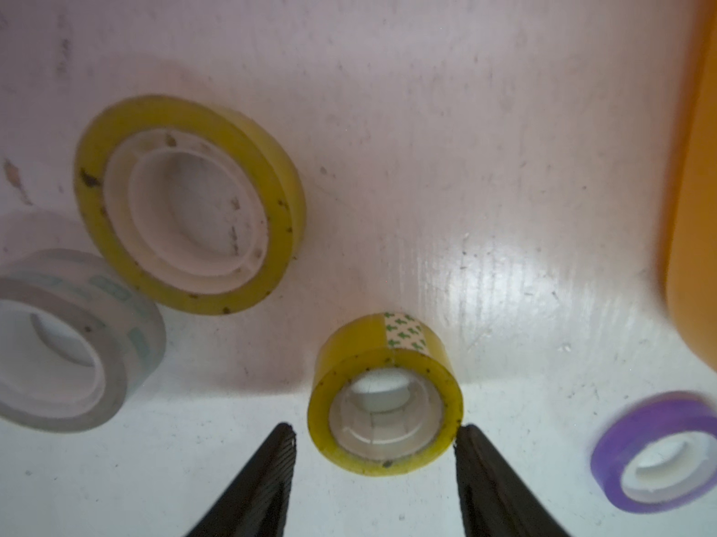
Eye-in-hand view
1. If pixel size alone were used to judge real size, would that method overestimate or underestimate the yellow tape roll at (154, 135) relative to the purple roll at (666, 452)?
Overestimate.
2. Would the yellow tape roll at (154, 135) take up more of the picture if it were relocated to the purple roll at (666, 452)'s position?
No.
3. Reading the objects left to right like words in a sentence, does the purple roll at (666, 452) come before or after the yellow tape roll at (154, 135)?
After.
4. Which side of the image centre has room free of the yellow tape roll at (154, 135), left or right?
Right.
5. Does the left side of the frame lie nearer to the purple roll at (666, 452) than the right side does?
No.
